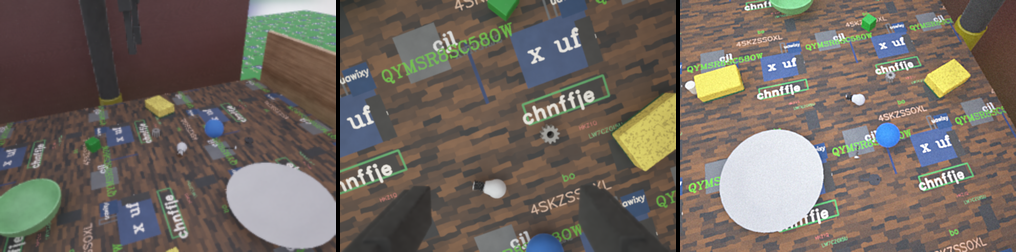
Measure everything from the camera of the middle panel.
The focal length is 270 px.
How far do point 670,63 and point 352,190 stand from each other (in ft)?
1.687

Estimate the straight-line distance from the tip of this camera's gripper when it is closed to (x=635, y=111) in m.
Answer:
0.354

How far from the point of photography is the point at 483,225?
16.70 inches

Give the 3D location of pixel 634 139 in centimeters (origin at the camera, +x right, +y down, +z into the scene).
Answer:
(17.6, 1.8, 37.4)

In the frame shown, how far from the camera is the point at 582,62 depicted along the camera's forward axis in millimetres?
394

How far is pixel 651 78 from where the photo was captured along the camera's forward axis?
39.9cm

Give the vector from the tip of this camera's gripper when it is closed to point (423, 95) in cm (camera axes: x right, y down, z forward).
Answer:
(-12.2, -7.8, 28.4)

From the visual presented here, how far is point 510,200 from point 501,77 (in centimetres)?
18.8

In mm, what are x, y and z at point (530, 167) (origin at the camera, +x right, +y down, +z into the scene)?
(34, 64, 413)

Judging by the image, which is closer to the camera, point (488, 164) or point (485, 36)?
point (485, 36)

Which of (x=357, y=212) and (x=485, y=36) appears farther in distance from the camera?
(x=357, y=212)

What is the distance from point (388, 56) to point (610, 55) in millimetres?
321

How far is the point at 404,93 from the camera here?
1.297ft

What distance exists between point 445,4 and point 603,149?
1.026ft

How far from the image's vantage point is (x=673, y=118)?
0.371 m

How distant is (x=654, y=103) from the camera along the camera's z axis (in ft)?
1.280

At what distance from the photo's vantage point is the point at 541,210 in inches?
16.63

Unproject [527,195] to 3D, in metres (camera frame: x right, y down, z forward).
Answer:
(0.031, 0.108, 0.419)

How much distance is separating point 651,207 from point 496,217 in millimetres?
244

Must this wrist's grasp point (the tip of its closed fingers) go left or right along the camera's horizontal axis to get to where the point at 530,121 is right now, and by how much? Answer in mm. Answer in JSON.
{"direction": "right", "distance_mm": 35}

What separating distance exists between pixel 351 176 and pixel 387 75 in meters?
0.165

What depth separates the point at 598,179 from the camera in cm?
41.7

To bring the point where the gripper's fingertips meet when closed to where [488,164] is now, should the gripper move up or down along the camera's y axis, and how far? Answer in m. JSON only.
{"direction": "down", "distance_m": 0.026}

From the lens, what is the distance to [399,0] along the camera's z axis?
37.9 cm
